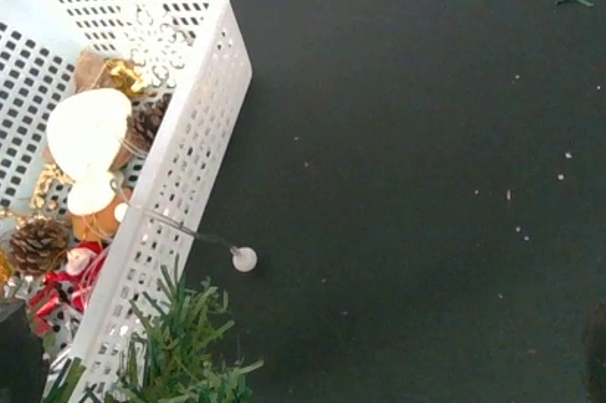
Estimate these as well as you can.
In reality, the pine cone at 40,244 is 4.4 centimeters wide.
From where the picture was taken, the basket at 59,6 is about 50.0 centimeters away.
